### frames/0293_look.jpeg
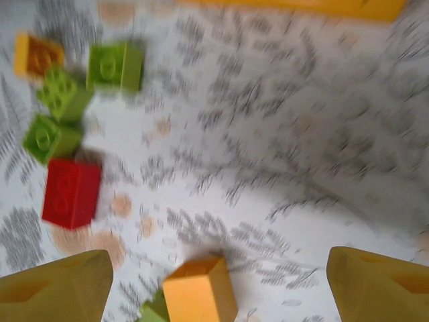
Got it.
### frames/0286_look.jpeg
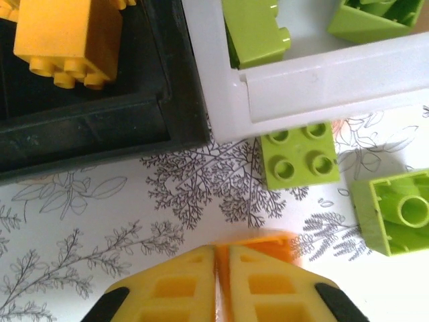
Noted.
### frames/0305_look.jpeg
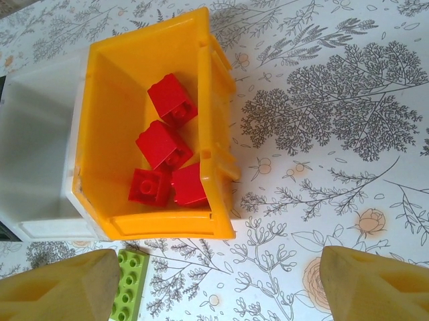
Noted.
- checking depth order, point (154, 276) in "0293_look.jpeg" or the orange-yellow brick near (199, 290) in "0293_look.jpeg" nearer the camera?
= orange-yellow brick near (199, 290) in "0293_look.jpeg"
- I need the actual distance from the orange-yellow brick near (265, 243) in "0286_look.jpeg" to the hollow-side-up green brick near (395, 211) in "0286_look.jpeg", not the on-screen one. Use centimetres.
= 5.8
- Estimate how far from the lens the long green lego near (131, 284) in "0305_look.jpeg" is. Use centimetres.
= 24.2
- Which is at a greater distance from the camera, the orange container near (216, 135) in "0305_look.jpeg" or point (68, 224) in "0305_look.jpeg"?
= point (68, 224) in "0305_look.jpeg"
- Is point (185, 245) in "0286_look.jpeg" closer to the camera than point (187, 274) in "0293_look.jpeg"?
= Yes
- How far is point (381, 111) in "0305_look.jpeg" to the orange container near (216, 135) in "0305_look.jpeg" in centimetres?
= 14.0
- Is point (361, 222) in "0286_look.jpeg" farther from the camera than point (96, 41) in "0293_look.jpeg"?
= No
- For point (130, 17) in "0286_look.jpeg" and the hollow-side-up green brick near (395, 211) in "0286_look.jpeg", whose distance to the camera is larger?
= point (130, 17) in "0286_look.jpeg"
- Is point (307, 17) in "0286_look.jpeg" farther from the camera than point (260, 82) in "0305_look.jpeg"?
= No
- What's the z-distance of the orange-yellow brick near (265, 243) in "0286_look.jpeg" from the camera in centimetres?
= 12.7
